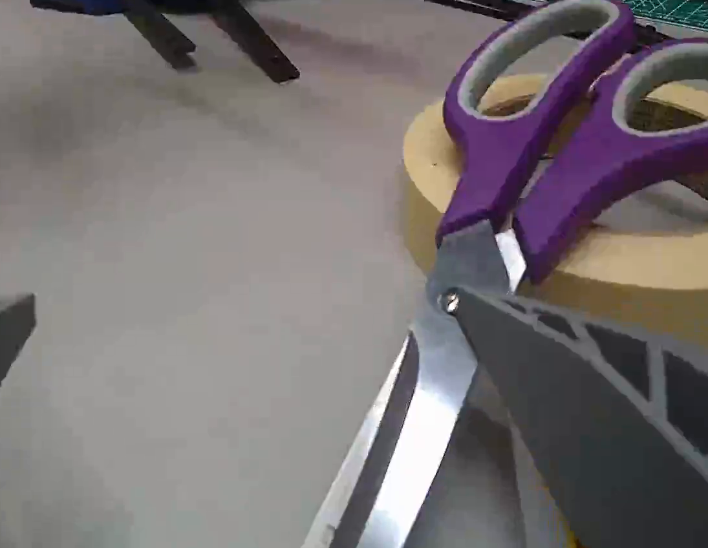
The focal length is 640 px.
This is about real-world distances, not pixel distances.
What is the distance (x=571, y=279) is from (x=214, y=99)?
187mm

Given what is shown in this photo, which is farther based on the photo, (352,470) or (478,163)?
(478,163)

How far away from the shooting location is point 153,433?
14.0 centimetres

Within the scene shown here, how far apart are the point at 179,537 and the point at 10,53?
1.125 feet

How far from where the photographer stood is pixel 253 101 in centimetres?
27.1

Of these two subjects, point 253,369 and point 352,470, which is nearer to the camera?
point 352,470

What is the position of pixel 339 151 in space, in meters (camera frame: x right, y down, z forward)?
(-0.004, -0.044, 0.234)

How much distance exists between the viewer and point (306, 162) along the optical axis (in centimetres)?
22.7

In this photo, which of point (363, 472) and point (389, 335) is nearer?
point (363, 472)

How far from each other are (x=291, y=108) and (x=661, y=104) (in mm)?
142

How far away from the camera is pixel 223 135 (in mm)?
248

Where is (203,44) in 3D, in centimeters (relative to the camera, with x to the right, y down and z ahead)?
(-8.4, -12.8, 33.8)

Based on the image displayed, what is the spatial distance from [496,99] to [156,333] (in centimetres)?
12.7

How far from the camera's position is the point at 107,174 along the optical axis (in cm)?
22.7

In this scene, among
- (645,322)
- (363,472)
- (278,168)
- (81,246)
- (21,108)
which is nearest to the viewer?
(363,472)

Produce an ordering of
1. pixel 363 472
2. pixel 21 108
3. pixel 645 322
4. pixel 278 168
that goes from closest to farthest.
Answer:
pixel 363 472, pixel 645 322, pixel 278 168, pixel 21 108

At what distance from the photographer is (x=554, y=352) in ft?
0.296

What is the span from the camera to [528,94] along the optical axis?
20.7 cm

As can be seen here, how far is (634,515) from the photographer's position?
78 mm

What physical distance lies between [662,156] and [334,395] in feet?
0.292

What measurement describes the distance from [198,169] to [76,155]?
5.7cm

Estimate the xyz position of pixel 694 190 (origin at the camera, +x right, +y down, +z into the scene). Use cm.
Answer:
(10.9, -2.4, 20.6)

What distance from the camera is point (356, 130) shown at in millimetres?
247
